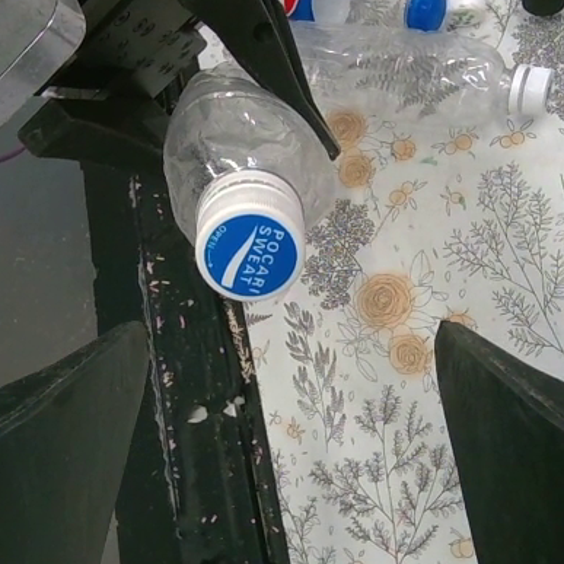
**Question:** Suppose scene points in front of the lens get negative z values. Which object's z is the minimum of the two, the blue cap at pixel (427, 6) or the white ribbed cap at pixel (248, 222)?
**Answer:** the blue cap

**Question:** A laser rangefinder at the camera fires one pulse that strikes both the blue-labelled bottle at pixel (248, 168) and the blue cap at pixel (427, 6). Does the reflection off the blue-labelled bottle at pixel (248, 168) come back earlier?
**Answer:** yes

**Question:** Which direction, left or right, should a viewer glance to move from the blue-labelled bottle at pixel (248, 168) over to the blue cap at pixel (427, 6) in this picture?
**Answer:** right

**Question:** Which edge should a side-to-side scan start from, left or right, if the white ribbed cap at pixel (248, 222) is meant to come ahead of the blue cap at pixel (427, 6)?
**Answer:** left

**Question:** If a printer prints this photo starting from its bottom edge, which of the blue-labelled bottle at pixel (248, 168) or the blue cap at pixel (427, 6) gets printed first?
**Answer:** the blue-labelled bottle

